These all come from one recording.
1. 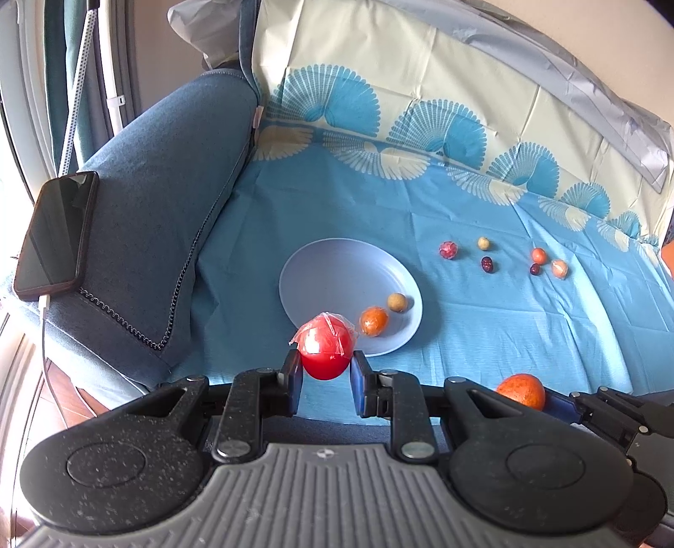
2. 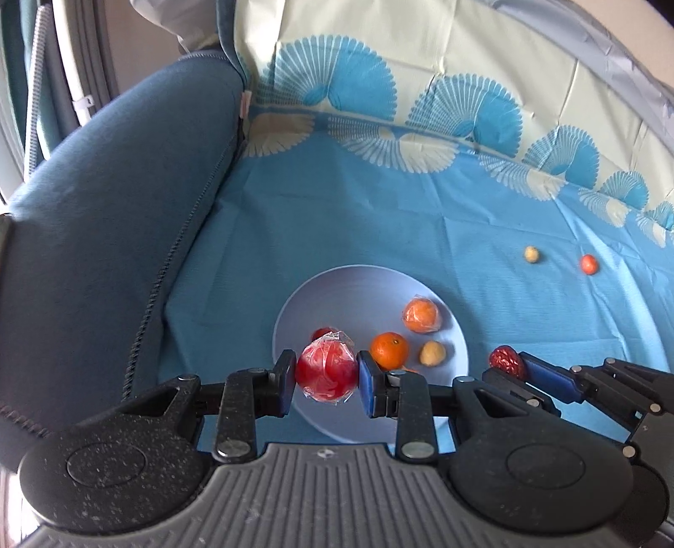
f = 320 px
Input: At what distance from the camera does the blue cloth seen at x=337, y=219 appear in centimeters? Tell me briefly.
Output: The blue cloth seen at x=337, y=219 sits about 43.3 cm away.
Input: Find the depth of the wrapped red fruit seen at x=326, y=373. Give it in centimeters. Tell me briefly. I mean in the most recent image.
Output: It's roughly 13.7 cm from the lens.
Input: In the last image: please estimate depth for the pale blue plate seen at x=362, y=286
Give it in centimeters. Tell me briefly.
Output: I'd say 35.0 cm.
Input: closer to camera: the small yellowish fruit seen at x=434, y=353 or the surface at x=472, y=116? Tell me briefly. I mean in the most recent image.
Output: That would be the small yellowish fruit seen at x=434, y=353.
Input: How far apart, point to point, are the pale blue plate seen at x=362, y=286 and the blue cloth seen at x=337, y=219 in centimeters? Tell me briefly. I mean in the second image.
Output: I get 12.7 cm.
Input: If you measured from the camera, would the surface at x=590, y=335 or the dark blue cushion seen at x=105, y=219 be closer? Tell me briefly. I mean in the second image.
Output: The dark blue cushion seen at x=105, y=219 sits closer.
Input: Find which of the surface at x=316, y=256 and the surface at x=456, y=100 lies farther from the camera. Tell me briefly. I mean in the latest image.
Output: That's the surface at x=456, y=100.
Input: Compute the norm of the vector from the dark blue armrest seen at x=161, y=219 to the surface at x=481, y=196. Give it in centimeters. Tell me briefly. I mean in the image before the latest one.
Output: Just about 70.0 cm.
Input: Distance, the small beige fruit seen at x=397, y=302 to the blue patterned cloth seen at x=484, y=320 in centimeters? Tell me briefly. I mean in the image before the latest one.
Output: Roughly 16.2 cm.
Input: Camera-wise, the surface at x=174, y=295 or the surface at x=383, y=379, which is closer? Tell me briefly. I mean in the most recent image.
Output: the surface at x=383, y=379
